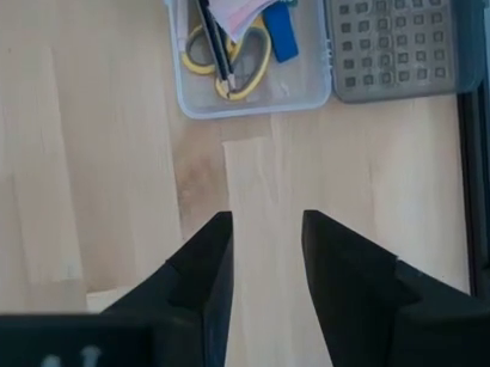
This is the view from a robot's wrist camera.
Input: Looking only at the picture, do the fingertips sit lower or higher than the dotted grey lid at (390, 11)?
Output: The fingertips are lower in the picture.
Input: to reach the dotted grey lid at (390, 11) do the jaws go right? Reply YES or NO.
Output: YES
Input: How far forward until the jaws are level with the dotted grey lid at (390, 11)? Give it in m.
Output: Roughly 0.296 m ahead of the tips.
